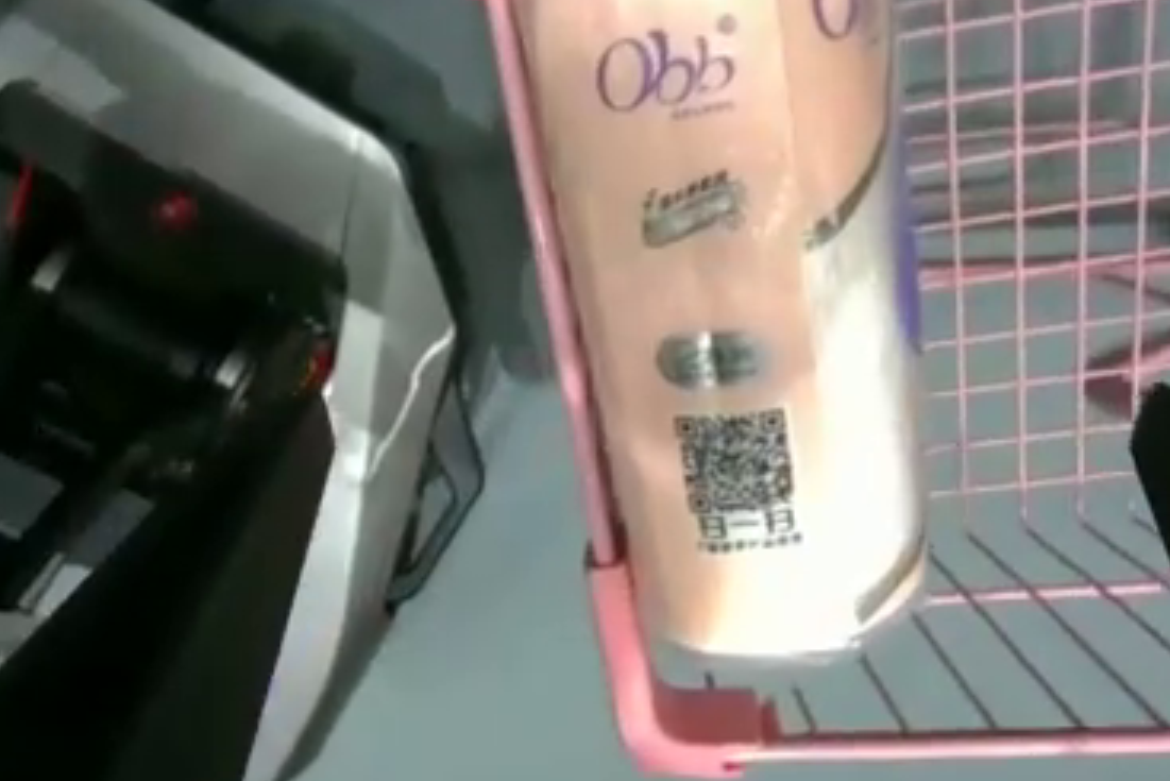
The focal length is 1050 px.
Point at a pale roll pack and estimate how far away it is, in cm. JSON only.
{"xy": [731, 266], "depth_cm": 23.4}
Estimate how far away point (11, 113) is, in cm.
70.6
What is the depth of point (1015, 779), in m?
1.18
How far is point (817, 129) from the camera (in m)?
0.23
